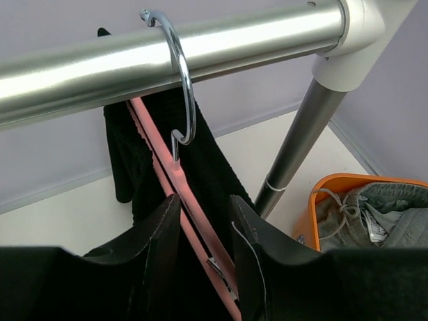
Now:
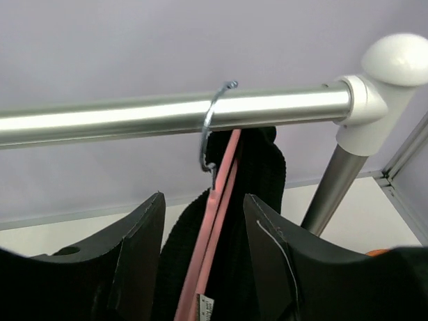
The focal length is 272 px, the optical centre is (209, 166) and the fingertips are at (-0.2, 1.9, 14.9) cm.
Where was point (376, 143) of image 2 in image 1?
[361, 75]
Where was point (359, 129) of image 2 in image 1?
[345, 59]
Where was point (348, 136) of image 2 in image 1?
[330, 70]
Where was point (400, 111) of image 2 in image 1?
[394, 30]
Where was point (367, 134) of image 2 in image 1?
[353, 64]
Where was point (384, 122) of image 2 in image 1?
[374, 47]
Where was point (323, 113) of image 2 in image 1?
[312, 43]
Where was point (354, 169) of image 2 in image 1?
[332, 109]
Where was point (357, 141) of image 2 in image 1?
[340, 75]
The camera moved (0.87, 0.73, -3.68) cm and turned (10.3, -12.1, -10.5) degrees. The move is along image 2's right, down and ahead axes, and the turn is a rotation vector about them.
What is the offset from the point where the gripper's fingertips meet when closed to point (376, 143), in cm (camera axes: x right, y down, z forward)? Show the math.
Match in image 1: (361, 75)
Lens distortion: small
Corrected for the turn = (361, 75) rotated by (-10.3, 12.1, 10.5) degrees = (452, 154)
Parallax in x = 452 - 376 = 76 px
Pixels from centre = 452 - 209 = 243 px
Depth = (focal length * move right - pixels from centre * move ahead) / parallax = (272 * 0.87 - 243 * (-3.68)) / 76 = (236.64 - (-894.24)) / 76 = 1130.88 / 76 = 14.9 cm
Right of the camera ≈ 9.3 cm
Down from the camera ≈ -1.3 cm
Offset = (right, down, depth) - fingertips = (9.3, -1.3, 14.9) - (-0.2, 1.9, 14.9) = (9.5, -3.2, 0.0) cm
Would closing now pinch that exact spot? no
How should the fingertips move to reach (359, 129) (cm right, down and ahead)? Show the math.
Match in image 1: (345, 59)
Lens distortion: small
Corrected for the turn = (345, 59) rotated by (-10.3, 12.1, 10.5) degrees = (433, 135)
Parallax in x = 433 - 359 = 74 px
Pixels from centre = 433 - 209 = 224 px
Depth = (focal length * move right - pixels from centre * move ahead) / parallax = (272 * 0.87 - 224 * (-3.68)) / 74 = (236.64 - (-824.32)) / 74 = 1060.96 / 74 = 14.3 cm
Right of the camera = (x - centre x) * depth / focal length = (359 - 209) * 14.3 / 272 = 7.9 cm
Down from the camera = (y - centre y) * depth / focal length = (129 - 166) * 14.3 / 272 = -1.9 cm
Offset = (right, down, depth) - fingertips = (7.9, -1.9, 14.3) - (-0.2, 1.9, 14.9) = (8.1, -3.8, -0.6) cm
Would closing now pinch that exact spot? no
